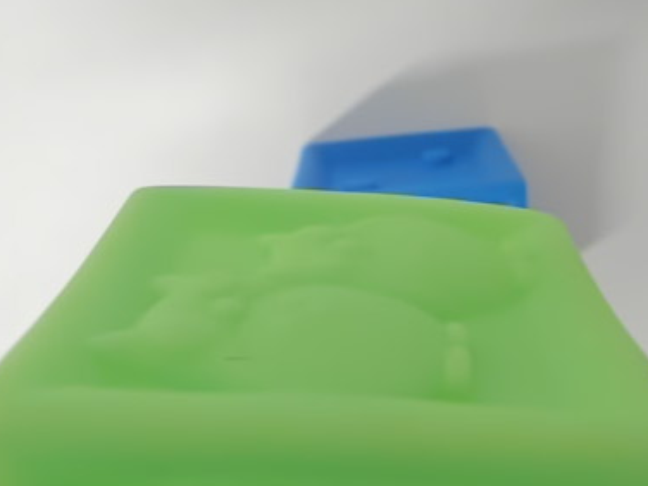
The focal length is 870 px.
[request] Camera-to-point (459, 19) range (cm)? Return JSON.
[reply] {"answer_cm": 22.7}
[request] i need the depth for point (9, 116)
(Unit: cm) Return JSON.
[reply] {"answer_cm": 24.0}
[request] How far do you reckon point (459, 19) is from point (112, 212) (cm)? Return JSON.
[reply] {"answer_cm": 11.0}
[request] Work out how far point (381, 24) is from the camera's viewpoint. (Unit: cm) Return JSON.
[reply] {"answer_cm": 22.9}
